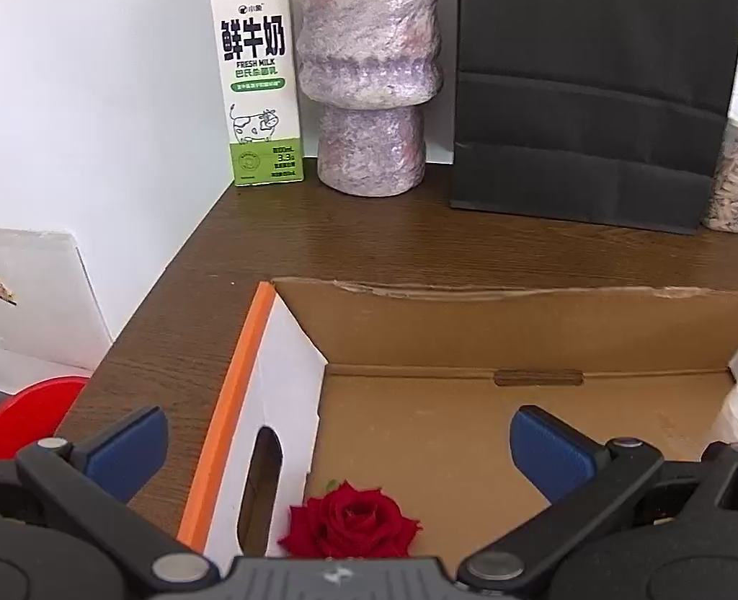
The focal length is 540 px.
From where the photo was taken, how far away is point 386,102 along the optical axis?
44.1 centimetres

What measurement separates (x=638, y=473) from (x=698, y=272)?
0.42 m

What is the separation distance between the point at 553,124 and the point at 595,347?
0.727 ft

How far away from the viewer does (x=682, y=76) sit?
37.8 cm

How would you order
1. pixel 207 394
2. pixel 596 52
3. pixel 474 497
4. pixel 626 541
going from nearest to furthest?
pixel 626 541 → pixel 474 497 → pixel 207 394 → pixel 596 52

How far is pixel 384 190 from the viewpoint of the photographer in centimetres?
51.3

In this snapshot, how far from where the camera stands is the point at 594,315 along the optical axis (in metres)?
0.30

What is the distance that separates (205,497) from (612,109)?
0.43 meters

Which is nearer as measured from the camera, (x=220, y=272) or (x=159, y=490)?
(x=159, y=490)

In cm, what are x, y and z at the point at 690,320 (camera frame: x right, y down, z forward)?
(20.1, 1.5, 29.4)

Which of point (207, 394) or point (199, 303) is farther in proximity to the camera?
point (199, 303)

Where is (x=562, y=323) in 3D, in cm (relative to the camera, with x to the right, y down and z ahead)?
(11.3, 1.4, 30.2)

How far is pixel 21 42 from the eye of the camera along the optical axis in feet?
1.86

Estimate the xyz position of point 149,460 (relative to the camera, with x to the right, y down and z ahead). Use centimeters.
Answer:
(-5.3, 4.0, 12.0)

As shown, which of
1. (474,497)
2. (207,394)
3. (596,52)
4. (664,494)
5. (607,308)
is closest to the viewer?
(664,494)

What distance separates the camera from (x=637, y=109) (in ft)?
1.34

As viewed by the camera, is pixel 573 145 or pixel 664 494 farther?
pixel 573 145

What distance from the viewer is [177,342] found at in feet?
1.18

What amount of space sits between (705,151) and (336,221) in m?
0.35

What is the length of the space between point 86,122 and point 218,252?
0.38 m

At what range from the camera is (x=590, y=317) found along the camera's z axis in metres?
0.30

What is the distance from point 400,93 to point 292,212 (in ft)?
0.49

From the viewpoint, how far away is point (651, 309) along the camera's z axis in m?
0.29
